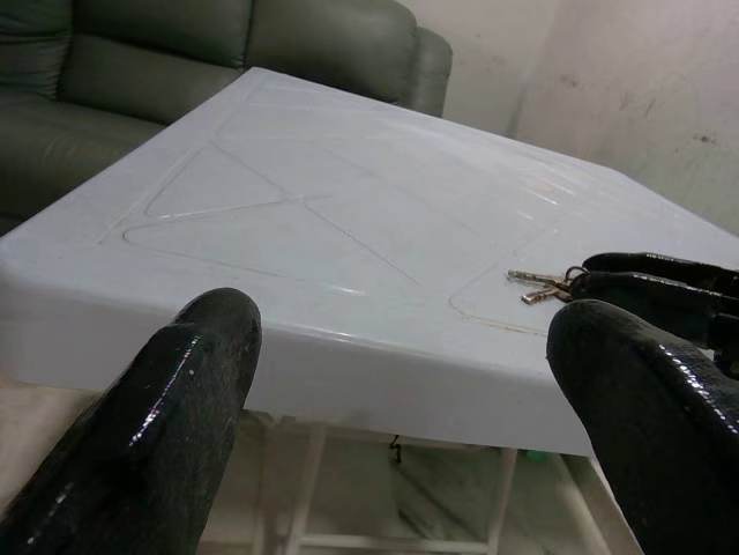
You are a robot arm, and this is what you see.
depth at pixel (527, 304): 244mm
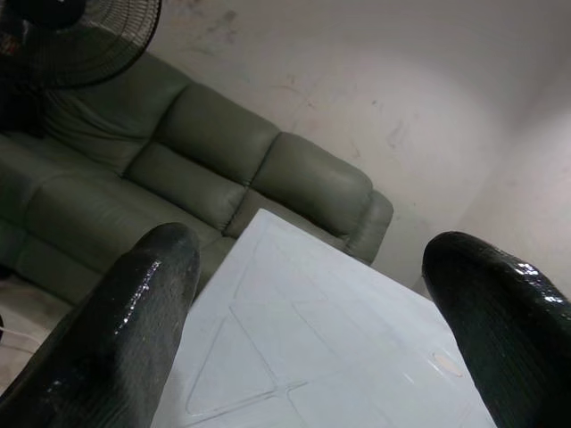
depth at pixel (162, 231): 90mm
